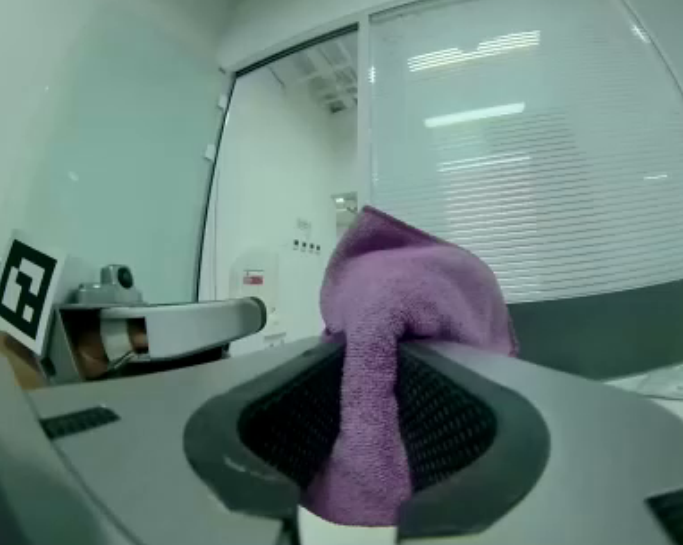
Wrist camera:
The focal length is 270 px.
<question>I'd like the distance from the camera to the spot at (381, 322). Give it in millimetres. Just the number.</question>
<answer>107</answer>
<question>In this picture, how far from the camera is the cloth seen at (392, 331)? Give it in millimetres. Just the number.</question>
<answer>105</answer>
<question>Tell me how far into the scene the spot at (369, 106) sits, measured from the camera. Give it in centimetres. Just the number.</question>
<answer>93.8</answer>
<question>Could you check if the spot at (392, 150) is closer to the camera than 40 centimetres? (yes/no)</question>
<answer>No</answer>
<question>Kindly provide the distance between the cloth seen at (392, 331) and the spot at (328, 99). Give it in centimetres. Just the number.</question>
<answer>320.0</answer>
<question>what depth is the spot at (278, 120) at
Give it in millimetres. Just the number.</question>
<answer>2093</answer>
